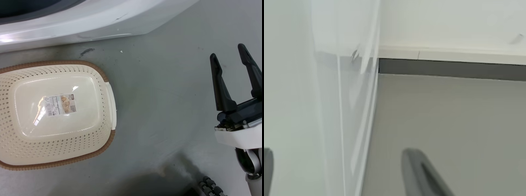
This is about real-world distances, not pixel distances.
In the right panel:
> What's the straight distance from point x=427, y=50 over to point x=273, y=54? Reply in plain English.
My estimate is 67.5cm.
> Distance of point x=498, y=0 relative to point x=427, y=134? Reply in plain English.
Roughly 31.5cm.
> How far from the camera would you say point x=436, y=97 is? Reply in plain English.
Looks like 79.5cm.
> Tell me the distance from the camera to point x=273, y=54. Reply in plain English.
Roughly 16.5cm.
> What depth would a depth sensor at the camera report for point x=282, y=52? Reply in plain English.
I'd estimate 16.4cm.
